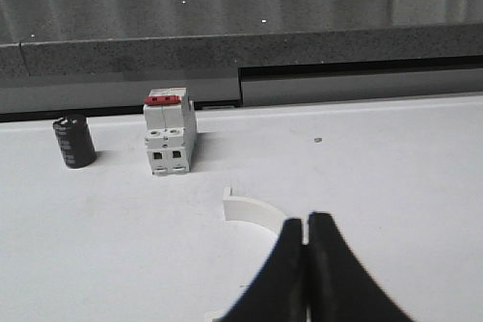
est. length of the black cylinder ... 0.050 meters
depth reading for the black cylinder ... 0.444 meters
